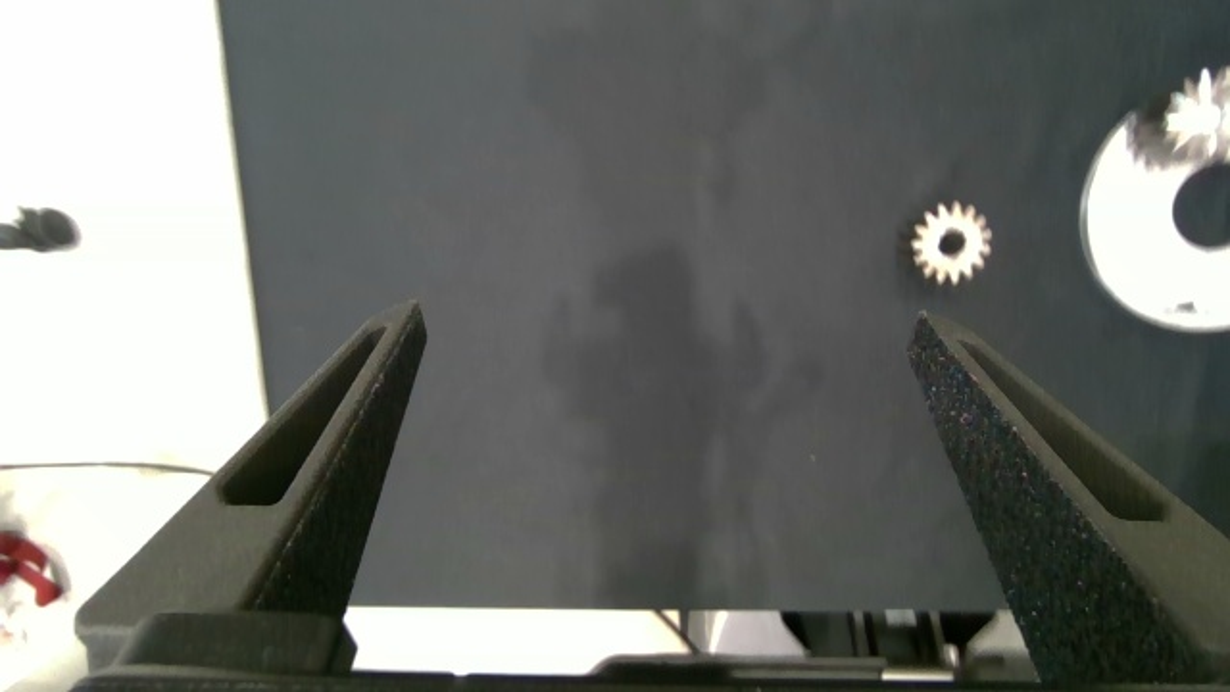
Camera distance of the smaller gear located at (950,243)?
Around 35cm
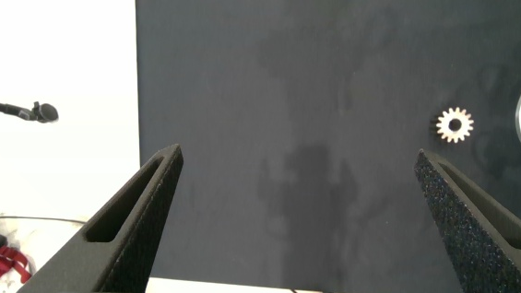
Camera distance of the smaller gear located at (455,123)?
Around 37cm
